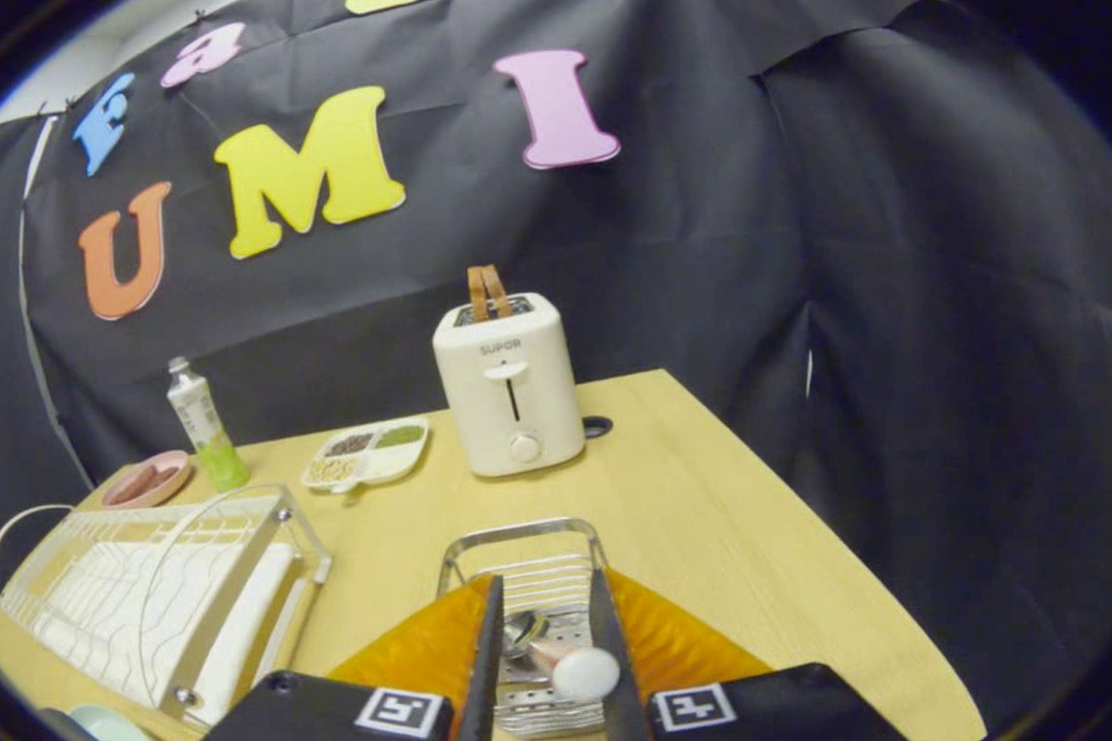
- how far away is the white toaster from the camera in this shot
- Close to 36.3 cm.
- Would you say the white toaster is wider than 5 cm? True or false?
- true
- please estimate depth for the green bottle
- 42.3 cm, roughly.
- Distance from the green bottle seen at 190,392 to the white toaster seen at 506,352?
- I'd say 42.8 cm.
